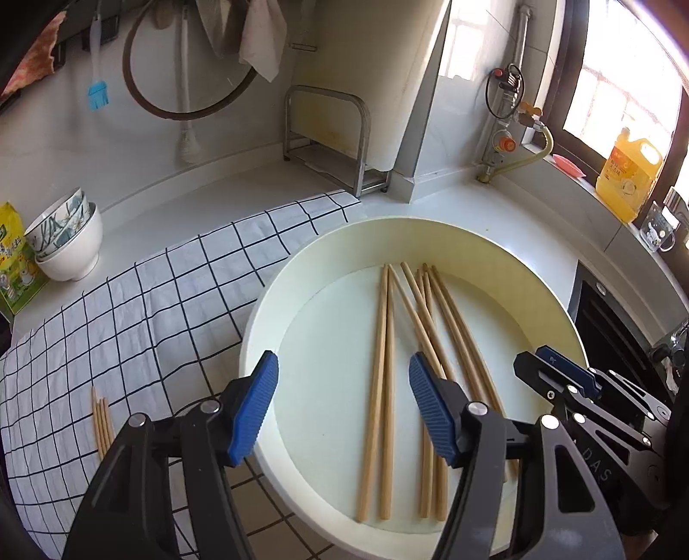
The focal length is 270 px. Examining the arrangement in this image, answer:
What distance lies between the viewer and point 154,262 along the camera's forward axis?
258mm

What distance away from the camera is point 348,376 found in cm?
19.7

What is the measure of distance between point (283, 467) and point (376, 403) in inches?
3.38

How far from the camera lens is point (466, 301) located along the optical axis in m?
0.259

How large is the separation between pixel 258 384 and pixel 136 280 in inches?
10.72

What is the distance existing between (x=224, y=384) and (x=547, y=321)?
1.038 feet

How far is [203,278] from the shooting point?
0.271 m

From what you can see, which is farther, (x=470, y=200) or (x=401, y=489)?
(x=470, y=200)

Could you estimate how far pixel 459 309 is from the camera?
0.798 ft

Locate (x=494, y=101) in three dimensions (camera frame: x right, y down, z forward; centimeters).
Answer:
(31.5, -39.2, 37.7)

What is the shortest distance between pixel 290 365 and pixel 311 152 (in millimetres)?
437

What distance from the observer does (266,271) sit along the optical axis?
0.290 meters

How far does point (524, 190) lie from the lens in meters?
0.494

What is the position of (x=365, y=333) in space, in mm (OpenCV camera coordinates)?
(18, 38, 224)

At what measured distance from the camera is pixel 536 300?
22.2 cm

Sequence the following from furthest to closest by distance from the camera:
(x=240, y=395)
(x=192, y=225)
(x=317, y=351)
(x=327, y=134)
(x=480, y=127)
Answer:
(x=480, y=127), (x=327, y=134), (x=192, y=225), (x=317, y=351), (x=240, y=395)

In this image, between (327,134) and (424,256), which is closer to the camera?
(424,256)

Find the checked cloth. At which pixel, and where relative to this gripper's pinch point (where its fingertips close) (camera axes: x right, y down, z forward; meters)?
(129, 310), offset (-0.246, -0.010, 0.098)

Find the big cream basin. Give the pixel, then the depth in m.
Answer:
(508, 276), 0.244 m
